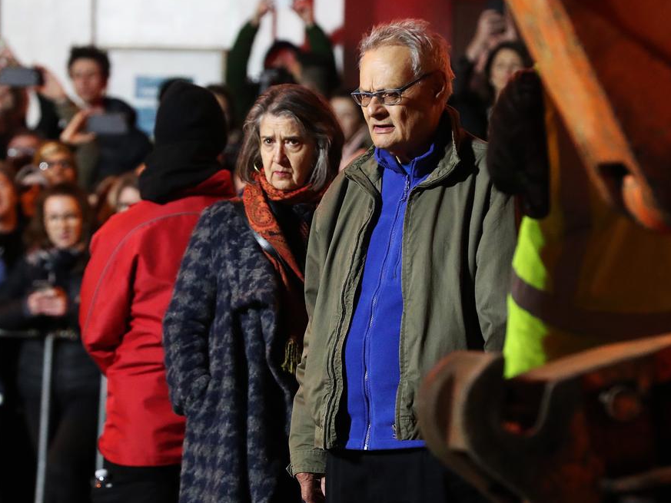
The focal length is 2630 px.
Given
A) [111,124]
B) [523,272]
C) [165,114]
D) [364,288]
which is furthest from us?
[111,124]

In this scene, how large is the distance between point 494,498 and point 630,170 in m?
0.52

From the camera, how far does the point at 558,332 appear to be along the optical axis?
452 centimetres

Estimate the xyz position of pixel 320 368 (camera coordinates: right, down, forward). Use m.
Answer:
(-0.04, 0.31, 6.89)

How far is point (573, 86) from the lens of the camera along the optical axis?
3.41m

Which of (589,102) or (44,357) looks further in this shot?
(44,357)

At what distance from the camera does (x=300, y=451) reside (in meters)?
7.25

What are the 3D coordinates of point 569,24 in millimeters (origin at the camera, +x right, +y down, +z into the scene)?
(296, -287, 3322)

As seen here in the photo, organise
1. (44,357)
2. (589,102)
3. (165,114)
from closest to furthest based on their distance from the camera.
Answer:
(589,102), (165,114), (44,357)

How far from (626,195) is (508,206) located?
10.00 feet

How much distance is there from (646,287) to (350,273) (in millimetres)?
2282

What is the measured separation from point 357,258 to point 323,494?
36.6 inches

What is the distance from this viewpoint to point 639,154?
11.0 ft

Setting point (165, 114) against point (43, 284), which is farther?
point (43, 284)

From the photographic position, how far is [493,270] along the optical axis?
6.39 m

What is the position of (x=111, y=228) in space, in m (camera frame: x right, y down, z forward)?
(-0.78, -0.08, 9.15)

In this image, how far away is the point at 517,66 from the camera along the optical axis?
13969mm

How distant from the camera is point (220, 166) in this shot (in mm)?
9403

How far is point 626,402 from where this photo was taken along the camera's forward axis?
11.4ft

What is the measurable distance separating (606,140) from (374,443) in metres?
3.30

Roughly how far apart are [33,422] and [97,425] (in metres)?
0.84

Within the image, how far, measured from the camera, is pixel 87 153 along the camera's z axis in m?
17.3
